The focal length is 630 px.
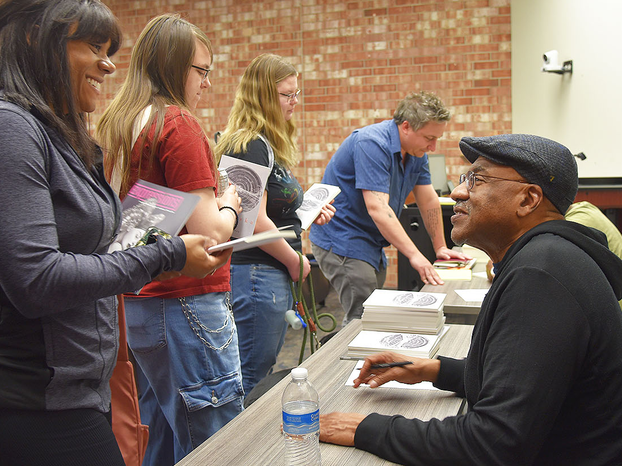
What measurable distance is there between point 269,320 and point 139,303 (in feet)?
2.25

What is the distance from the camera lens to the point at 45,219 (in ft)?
3.34

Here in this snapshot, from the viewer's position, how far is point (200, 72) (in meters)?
1.73

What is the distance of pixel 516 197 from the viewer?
1.27 metres

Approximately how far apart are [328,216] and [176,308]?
116cm

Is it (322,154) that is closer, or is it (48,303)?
(48,303)

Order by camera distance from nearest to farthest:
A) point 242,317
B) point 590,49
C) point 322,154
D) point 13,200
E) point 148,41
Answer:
point 13,200 < point 148,41 < point 242,317 < point 590,49 < point 322,154

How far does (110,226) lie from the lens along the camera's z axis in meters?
1.18

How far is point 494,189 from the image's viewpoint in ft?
4.23

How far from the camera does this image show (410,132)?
9.71 feet

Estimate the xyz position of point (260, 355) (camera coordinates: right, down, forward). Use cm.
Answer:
(-18, 43, 222)

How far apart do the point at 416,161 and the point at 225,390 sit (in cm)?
191

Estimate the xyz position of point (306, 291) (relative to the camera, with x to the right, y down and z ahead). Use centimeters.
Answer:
(-4, 51, 554)

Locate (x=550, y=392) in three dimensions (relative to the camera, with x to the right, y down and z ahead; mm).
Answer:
(394, 262, 1064)

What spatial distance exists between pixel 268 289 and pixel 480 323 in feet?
3.72

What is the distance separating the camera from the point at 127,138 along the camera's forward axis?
60.9 inches

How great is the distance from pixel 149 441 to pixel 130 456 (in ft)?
1.55

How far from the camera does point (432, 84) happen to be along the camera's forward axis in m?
6.82

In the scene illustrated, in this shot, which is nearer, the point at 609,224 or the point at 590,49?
the point at 609,224

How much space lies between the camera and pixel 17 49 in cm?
110

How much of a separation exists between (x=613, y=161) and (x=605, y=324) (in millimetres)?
4666

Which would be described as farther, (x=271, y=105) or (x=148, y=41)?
(x=271, y=105)

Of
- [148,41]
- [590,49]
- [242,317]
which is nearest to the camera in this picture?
[148,41]
